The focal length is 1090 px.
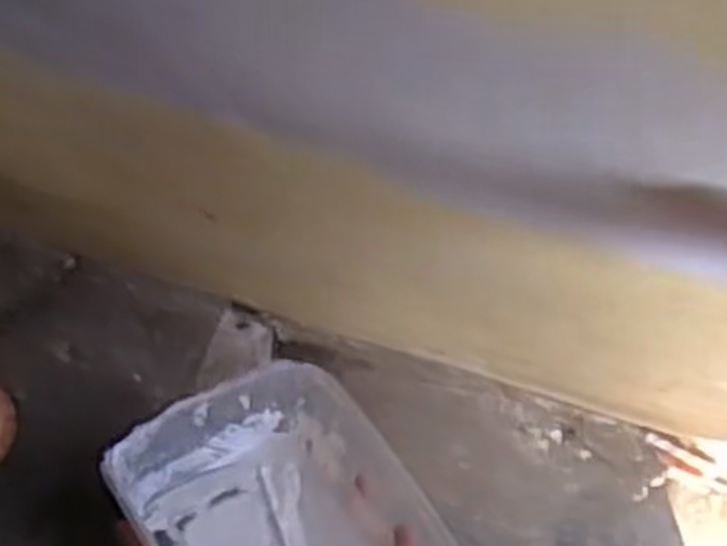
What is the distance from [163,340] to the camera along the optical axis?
1514 mm

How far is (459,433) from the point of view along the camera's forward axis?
142.9 cm

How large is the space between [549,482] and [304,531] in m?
0.90

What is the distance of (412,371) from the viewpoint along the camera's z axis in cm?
142.4

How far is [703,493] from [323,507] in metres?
0.92

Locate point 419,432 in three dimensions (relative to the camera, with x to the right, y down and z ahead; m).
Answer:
(0.075, 0.210, 1.442)

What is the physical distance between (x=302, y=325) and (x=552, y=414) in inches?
13.60

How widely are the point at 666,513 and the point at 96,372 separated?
78.6cm

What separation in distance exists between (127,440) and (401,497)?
0.13 meters

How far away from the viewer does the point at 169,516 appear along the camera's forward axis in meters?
0.54

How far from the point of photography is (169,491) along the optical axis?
0.55 metres

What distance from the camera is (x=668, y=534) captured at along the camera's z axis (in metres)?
1.33

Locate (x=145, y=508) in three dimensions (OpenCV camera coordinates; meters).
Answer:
(-0.100, 0.111, 0.538)

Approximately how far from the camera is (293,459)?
1.855 feet

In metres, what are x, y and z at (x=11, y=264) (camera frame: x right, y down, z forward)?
(-0.473, -0.008, 1.625)

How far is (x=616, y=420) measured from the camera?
1368 millimetres

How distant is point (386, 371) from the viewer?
1.43 meters
